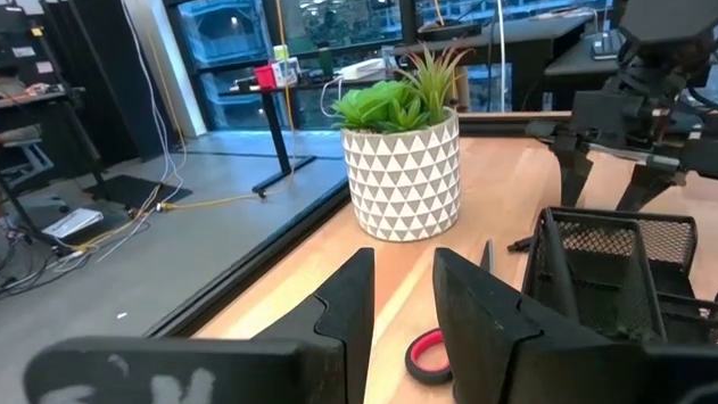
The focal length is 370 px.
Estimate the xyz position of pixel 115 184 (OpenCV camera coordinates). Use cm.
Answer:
(-234.9, -16.5, 354.7)

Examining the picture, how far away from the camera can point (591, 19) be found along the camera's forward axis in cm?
104.0

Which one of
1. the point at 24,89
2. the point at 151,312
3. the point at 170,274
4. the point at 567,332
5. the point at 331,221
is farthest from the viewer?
the point at 24,89

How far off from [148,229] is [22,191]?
161.4cm

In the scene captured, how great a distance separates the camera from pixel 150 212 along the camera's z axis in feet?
9.39

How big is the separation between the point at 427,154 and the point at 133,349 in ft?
1.14

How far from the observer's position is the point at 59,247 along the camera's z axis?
8.290 ft

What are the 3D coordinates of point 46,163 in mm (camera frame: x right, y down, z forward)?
(-2820, -349, 3313)

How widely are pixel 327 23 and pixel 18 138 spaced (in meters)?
2.56

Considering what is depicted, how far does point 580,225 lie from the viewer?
22.9cm

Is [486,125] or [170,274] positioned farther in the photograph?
[170,274]

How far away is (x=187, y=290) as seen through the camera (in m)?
1.83

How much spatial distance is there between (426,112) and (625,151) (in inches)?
7.61

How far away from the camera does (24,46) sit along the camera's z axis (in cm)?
228.9

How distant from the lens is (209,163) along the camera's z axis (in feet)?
12.30

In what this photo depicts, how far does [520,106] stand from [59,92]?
273.2cm

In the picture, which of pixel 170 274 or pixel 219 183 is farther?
pixel 219 183

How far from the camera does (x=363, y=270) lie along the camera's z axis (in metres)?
0.09

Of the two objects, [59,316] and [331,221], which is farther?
[59,316]

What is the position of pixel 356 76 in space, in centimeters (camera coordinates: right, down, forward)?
(-1.3, -71.1, 210.2)

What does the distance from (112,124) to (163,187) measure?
3.683ft

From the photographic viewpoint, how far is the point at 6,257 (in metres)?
2.43

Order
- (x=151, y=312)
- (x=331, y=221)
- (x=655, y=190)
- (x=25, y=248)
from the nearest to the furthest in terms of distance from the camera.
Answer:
(x=655, y=190)
(x=331, y=221)
(x=151, y=312)
(x=25, y=248)
